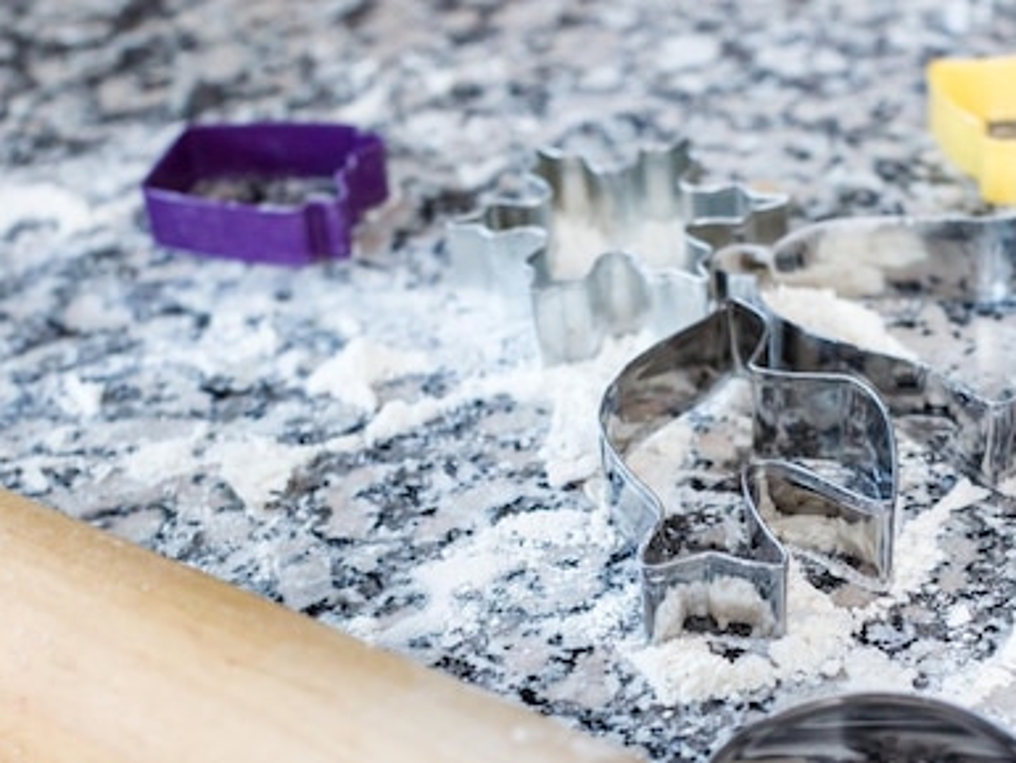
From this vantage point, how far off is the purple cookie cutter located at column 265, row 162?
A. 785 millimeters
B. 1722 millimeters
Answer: A.
